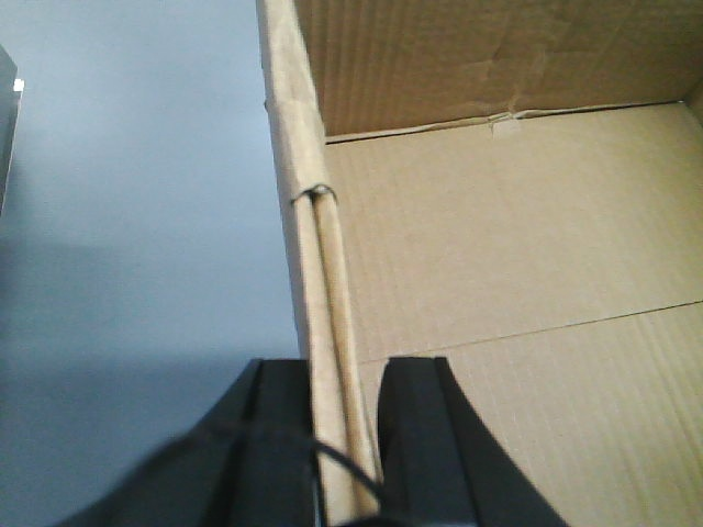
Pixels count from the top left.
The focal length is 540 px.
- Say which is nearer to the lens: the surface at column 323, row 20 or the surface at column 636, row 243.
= surface at column 323, row 20
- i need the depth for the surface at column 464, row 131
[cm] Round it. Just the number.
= 35
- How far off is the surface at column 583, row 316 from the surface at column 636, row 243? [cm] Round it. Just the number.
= 6
